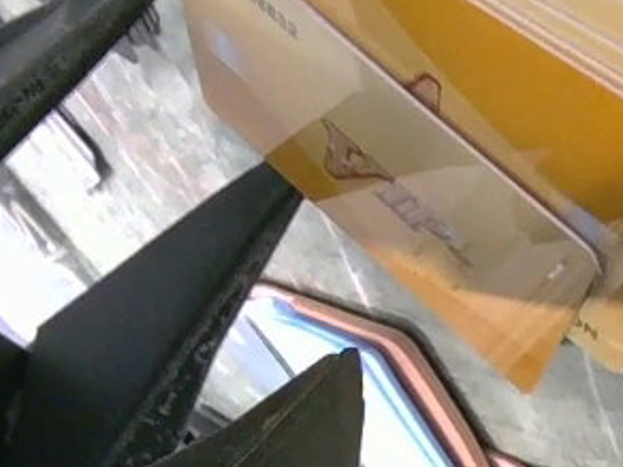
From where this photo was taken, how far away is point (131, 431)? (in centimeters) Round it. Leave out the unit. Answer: 17
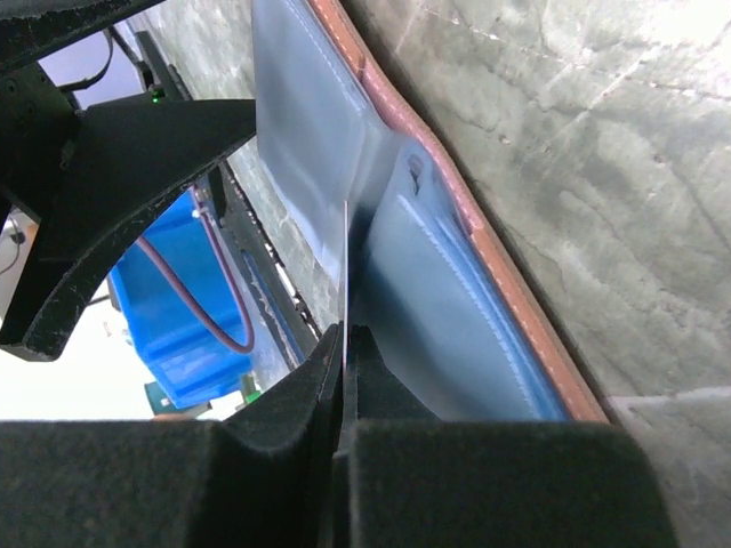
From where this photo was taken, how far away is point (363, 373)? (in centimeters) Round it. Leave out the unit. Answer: 10
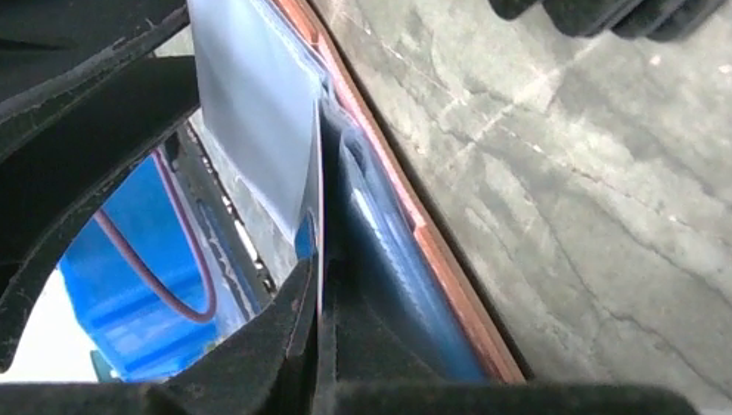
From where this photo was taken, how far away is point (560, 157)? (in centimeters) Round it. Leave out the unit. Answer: 8
